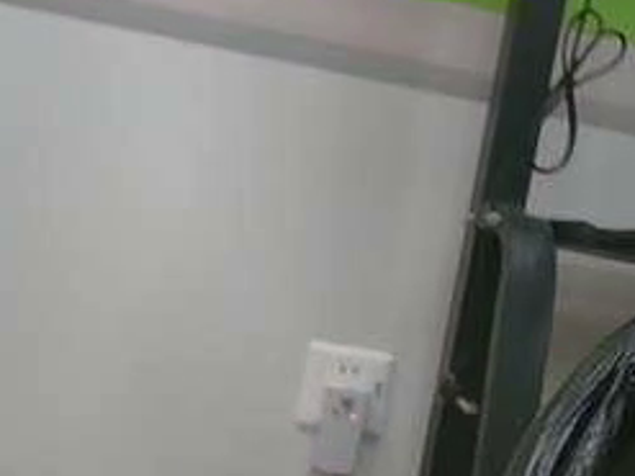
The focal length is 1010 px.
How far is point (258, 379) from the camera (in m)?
0.99
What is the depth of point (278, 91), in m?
0.94
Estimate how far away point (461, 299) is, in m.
0.87
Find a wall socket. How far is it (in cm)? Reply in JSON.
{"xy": [335, 366], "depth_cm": 98.8}
